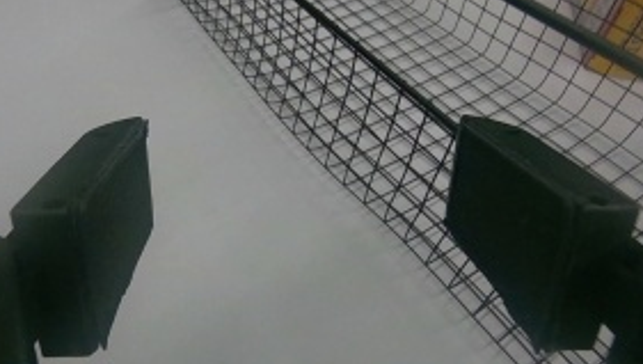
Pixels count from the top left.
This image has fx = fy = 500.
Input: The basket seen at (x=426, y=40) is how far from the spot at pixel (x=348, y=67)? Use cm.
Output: 6.2 centimetres
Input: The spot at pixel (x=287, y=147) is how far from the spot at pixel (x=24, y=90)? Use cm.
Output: 15.5 centimetres
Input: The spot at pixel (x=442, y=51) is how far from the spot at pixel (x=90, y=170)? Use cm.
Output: 27.9 centimetres
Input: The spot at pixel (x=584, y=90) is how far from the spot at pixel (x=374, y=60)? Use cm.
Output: 16.1 centimetres
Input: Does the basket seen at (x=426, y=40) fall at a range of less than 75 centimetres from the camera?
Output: Yes
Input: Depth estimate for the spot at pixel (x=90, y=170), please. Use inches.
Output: 3.1 inches
